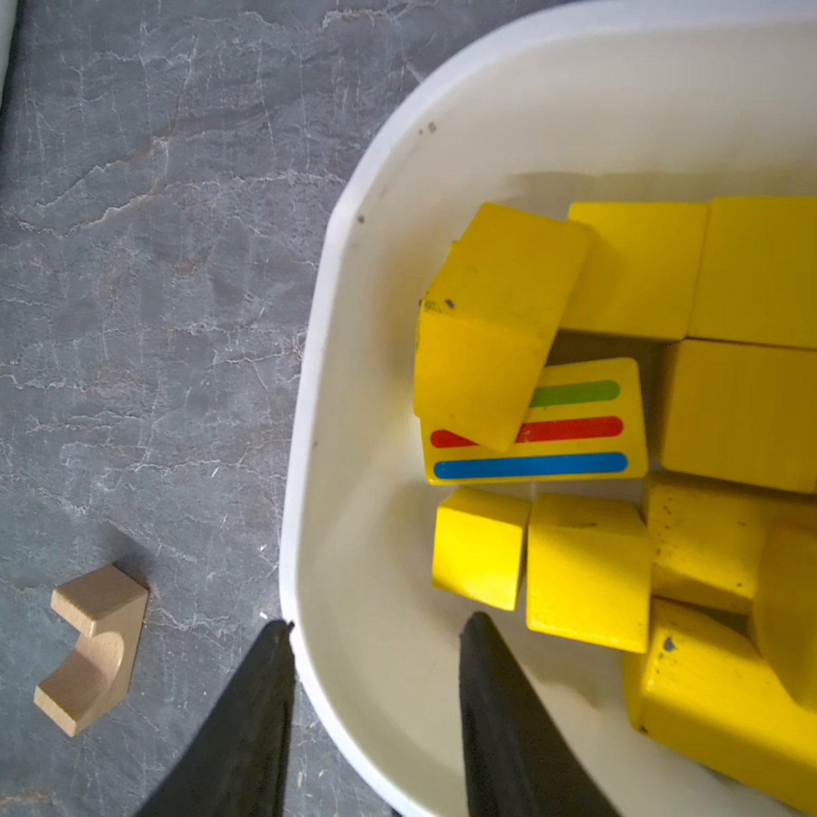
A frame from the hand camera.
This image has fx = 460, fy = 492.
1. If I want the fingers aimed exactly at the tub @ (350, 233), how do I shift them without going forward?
left: 0.6 centimeters, up: 7.1 centimeters
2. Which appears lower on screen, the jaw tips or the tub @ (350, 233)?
the jaw tips
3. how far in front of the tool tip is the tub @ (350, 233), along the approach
5.5 centimeters
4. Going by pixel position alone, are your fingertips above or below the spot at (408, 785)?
above
